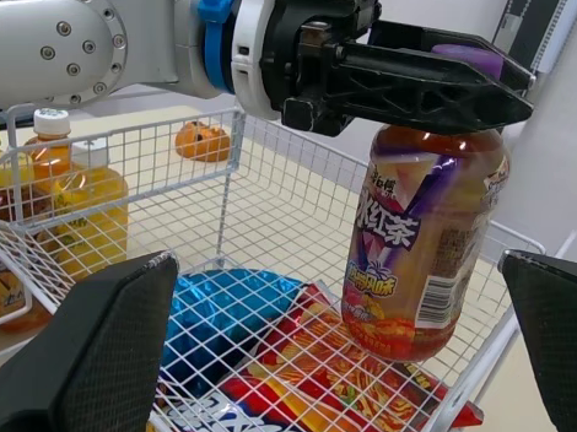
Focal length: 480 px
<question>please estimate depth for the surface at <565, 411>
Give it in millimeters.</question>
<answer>Around 79 mm</answer>
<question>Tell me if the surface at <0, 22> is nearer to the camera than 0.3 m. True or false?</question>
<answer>True</answer>
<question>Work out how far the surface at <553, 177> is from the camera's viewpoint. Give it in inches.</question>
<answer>Around 26.8 in</answer>
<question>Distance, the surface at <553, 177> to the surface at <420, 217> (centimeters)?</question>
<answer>Around 57.1 cm</answer>
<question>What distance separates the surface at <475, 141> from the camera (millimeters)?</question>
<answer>Around 205 mm</answer>
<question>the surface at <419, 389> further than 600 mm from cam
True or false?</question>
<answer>False</answer>
